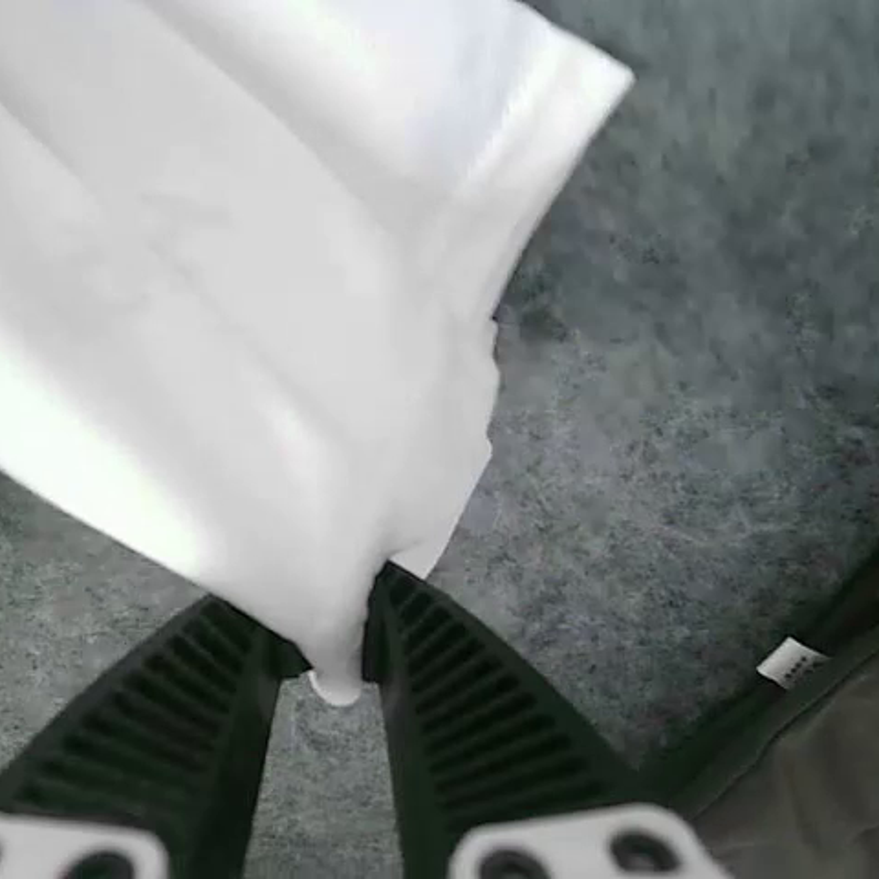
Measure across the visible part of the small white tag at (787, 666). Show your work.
Actual span ~ 1.3 cm
Edges: (773, 681), (808, 646)
Span in the image = sqrt((808 - 773)**2 + (681 - 646)**2) = 49 px
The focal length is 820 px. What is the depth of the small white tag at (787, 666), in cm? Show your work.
Distance from the camera = focal length * actual span / span in the image = 820 * 1.3 / 49 = 21.8 cm
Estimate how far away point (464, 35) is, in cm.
16.2
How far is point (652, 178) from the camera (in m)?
0.186
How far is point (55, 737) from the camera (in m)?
0.087
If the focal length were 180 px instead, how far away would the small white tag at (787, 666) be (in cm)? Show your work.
Distance from the camera = focal length * actual span / span in the image = 180 * 1.3 / 49 = 4.8 cm
